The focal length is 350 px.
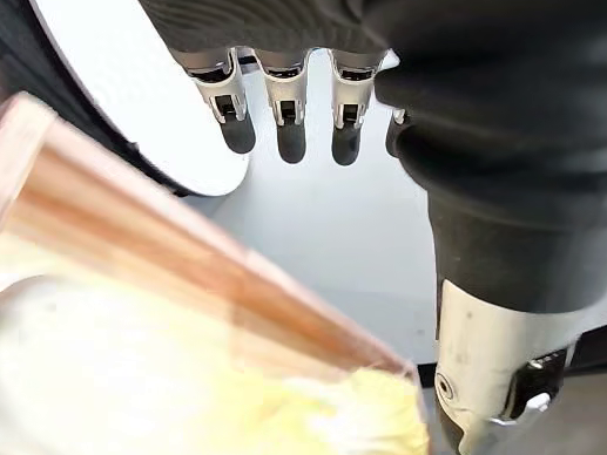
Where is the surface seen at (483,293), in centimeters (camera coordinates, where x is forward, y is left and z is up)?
(7.0, -3.7, -1.4)

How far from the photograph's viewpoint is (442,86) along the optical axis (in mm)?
54

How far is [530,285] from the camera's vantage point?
0.209 feet

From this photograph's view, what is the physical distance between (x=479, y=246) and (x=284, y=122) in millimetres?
137

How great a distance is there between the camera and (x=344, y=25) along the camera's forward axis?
0.236ft

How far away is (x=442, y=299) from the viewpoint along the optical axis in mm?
82

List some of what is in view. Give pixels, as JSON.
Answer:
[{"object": "cabbage", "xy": [179, 423]}]

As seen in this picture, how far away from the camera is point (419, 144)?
0.213 feet

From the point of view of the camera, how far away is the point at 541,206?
0.055 meters

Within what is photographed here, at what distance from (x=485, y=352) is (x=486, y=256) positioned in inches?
1.01

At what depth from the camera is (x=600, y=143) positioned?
4.9cm

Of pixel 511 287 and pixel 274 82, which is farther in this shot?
pixel 274 82

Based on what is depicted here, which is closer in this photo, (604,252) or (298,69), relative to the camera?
(604,252)

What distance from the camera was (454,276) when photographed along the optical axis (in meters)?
0.074

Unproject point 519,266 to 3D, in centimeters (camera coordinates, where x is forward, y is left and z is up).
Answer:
(6.3, -4.0, -0.7)

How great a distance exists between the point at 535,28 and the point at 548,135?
0.014 meters

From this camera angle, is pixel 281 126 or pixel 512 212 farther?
pixel 281 126

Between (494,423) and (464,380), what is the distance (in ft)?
0.050
